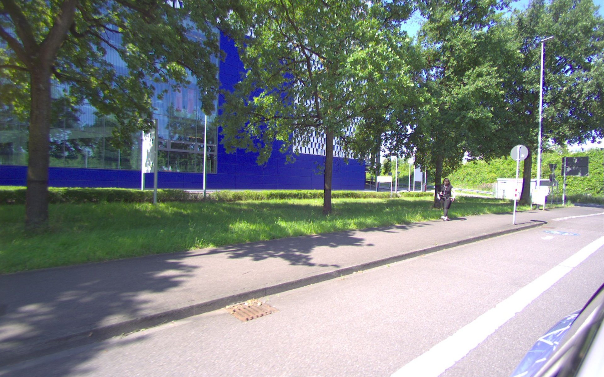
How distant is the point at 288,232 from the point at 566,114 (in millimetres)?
29811

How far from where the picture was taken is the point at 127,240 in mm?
5988

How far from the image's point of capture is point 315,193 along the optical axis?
23.0m

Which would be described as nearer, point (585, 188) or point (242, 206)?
point (242, 206)

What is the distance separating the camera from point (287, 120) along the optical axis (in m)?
15.5

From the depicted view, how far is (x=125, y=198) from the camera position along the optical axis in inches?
587

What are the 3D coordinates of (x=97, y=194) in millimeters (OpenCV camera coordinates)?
(-9056, 429, 14110)

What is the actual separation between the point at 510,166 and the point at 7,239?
209 feet

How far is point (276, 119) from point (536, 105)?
21258 millimetres

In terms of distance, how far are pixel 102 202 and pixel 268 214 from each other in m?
7.23

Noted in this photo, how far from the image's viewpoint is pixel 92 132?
26.0 metres

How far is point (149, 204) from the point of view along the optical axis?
14.1 meters

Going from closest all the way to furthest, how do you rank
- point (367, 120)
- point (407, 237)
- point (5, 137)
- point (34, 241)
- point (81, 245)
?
point (81, 245), point (34, 241), point (407, 237), point (367, 120), point (5, 137)

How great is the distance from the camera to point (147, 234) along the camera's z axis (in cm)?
653

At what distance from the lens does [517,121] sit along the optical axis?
27.0 metres

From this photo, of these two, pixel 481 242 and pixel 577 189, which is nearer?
pixel 481 242

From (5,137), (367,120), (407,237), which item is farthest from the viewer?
(5,137)

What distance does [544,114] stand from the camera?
21434 millimetres

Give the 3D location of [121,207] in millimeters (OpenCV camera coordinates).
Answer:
(-7422, 918, 13135)

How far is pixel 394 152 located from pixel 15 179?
1102 inches

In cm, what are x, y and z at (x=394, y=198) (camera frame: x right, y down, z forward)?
(842, 111, 2709)

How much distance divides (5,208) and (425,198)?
28825 millimetres

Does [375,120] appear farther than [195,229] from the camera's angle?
Yes
